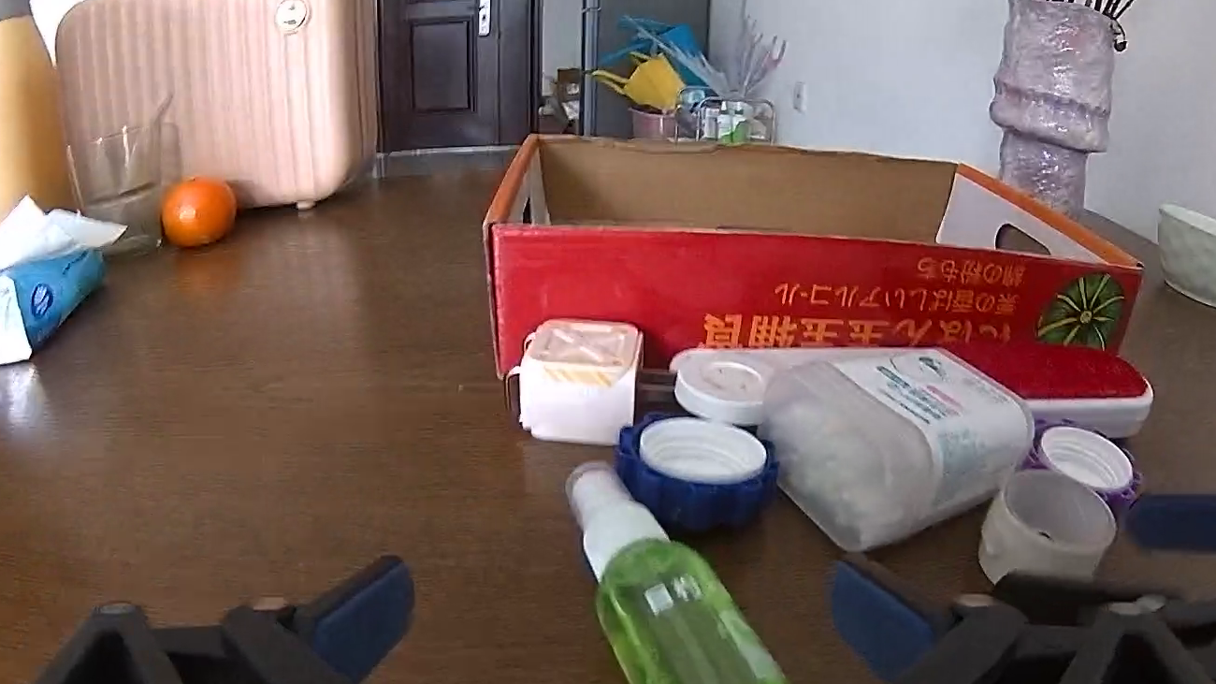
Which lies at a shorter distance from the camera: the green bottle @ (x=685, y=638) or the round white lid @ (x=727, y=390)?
The green bottle

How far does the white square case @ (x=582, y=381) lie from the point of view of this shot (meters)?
0.252m

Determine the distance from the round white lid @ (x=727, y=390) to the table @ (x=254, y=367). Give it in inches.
8.9in

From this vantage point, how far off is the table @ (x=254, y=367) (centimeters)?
30.9cm

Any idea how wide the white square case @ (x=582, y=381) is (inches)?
1.8in

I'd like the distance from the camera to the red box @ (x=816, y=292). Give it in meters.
0.287m

